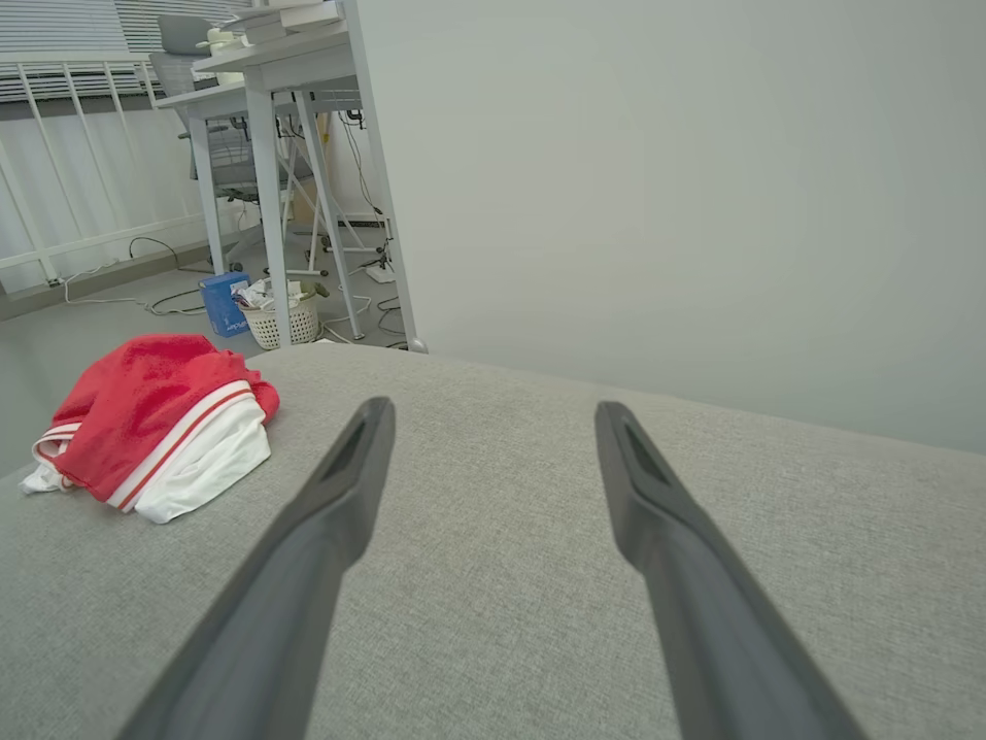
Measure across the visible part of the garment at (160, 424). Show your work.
Actual size ≈ 17.1 cm
Opposite edges: (64, 402), (270, 450)
Size in pixels = √((270 - 64)² + (450 - 402)²) = 212 px
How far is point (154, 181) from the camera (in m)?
2.78
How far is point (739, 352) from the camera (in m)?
0.58
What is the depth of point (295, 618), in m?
0.07
